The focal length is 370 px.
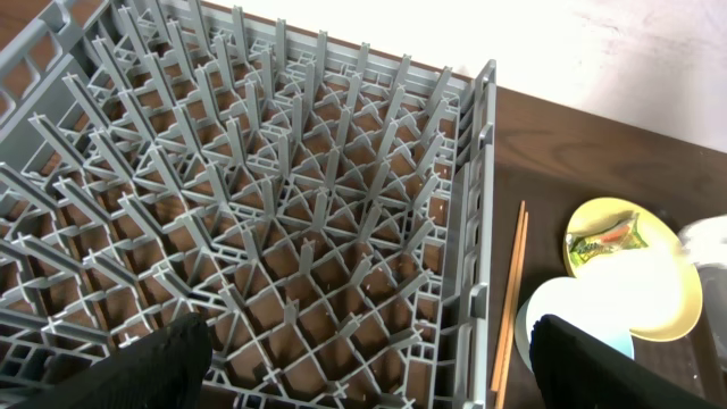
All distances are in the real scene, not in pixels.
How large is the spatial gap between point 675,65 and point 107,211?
732 mm

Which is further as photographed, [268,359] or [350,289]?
[350,289]

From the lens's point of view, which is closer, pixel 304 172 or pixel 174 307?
pixel 174 307

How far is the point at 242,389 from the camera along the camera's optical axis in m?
0.33

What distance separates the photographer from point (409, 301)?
0.39m

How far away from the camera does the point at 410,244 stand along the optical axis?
40.6 cm

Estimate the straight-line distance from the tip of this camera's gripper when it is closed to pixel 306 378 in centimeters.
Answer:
28.6

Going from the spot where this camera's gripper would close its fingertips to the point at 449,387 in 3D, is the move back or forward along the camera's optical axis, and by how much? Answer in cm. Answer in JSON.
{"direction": "forward", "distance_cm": 23.9}

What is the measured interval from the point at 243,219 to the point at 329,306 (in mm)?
133

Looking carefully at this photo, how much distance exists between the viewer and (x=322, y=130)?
47.1 cm

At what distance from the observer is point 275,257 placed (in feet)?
1.29

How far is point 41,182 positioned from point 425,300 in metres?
0.42

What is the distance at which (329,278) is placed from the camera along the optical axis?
15.44 inches

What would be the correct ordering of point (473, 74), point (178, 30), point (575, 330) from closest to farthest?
point (575, 330) → point (178, 30) → point (473, 74)

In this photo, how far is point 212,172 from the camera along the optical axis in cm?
35.2

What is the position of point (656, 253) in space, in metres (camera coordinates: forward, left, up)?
(0.485, -0.385, -0.065)

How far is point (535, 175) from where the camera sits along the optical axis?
51.8 centimetres

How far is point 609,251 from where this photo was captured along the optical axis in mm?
479

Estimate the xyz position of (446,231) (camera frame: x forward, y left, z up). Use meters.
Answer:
(0.432, -0.094, -0.030)

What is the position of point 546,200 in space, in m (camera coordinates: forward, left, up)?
(0.501, -0.246, 0.006)

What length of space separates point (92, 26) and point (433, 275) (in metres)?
0.49

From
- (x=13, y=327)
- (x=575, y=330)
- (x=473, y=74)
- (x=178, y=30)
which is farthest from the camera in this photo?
(x=473, y=74)

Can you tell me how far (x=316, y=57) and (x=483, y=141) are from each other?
0.876ft

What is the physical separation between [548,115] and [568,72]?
6.8 centimetres

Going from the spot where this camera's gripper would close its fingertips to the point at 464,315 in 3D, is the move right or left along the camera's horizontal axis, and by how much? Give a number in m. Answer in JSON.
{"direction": "right", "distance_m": 0.091}

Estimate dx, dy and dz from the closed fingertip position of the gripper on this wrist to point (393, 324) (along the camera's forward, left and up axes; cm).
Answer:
(28.6, -2.9, -8.9)
